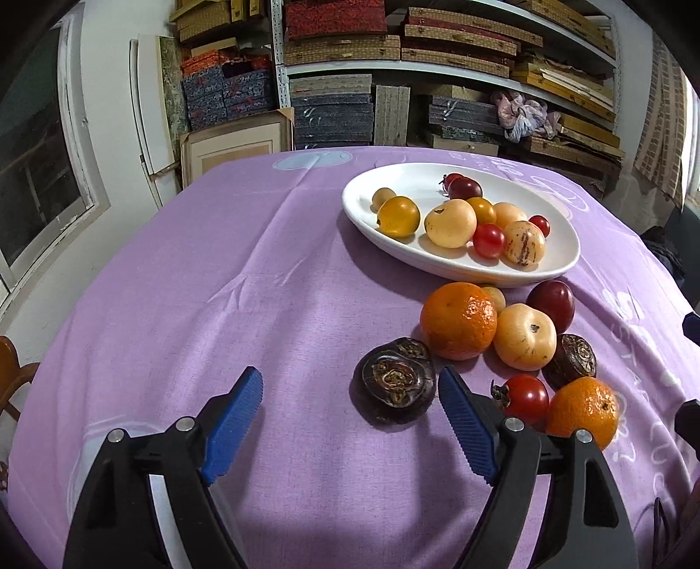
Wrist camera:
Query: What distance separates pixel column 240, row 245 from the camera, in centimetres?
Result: 26.5 centimetres from the camera.
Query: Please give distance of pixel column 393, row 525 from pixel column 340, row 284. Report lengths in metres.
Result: Approximately 0.170 metres.
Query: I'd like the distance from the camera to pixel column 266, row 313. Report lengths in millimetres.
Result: Its depth is about 192 millimetres.
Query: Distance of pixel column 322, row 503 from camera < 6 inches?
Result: Yes
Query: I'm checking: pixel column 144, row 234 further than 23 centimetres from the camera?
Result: Yes
